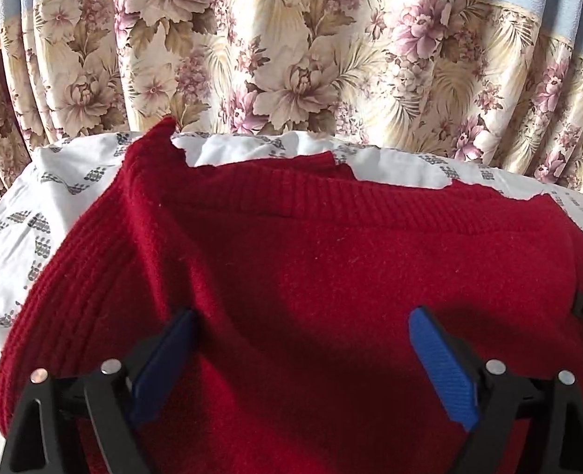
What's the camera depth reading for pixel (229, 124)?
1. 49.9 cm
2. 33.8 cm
1
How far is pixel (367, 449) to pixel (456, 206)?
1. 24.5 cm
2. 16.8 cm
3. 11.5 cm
2
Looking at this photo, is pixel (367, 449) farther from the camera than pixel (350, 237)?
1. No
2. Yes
1
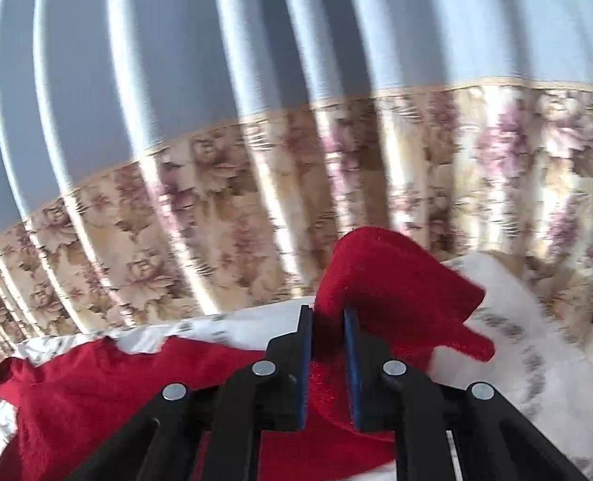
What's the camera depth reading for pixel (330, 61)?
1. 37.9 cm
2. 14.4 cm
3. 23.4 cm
1
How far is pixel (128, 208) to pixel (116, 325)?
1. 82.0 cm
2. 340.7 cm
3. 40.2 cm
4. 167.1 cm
3
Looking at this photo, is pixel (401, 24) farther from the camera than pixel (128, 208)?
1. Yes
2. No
2
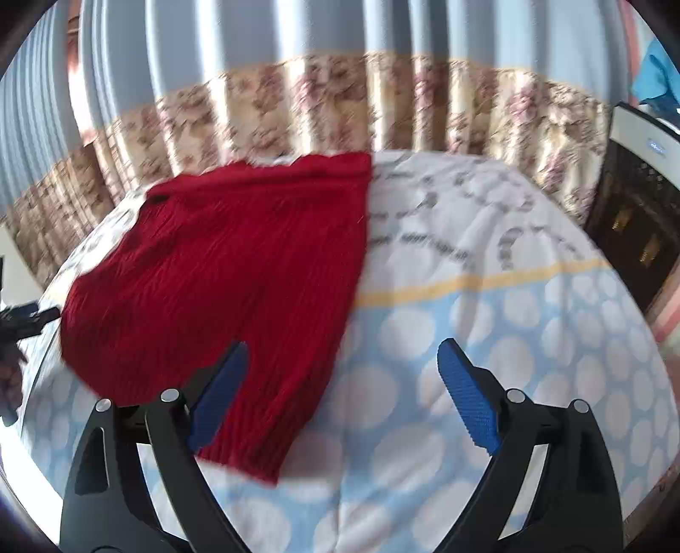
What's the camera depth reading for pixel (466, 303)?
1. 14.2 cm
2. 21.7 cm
2
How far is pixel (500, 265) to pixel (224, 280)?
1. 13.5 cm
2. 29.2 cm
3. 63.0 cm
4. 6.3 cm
2
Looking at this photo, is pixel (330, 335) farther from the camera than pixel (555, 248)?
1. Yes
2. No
2
